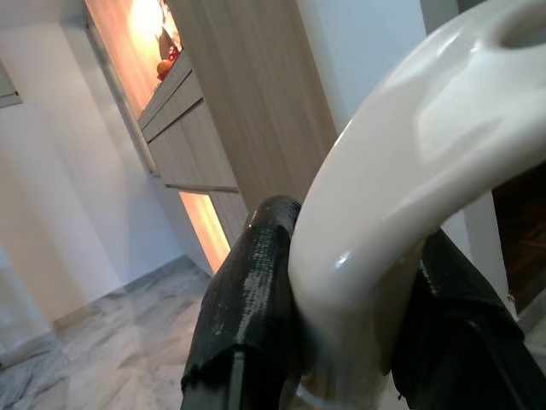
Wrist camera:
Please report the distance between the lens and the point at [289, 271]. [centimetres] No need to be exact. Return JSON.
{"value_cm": 6}
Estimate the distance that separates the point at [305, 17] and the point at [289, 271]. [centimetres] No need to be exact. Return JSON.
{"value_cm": 119}
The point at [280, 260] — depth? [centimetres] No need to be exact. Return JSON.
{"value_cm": 6}
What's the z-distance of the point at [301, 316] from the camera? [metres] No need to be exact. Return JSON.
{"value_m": 0.06}
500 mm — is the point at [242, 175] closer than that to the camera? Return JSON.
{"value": false}
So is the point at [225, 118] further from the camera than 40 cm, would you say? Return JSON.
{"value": true}
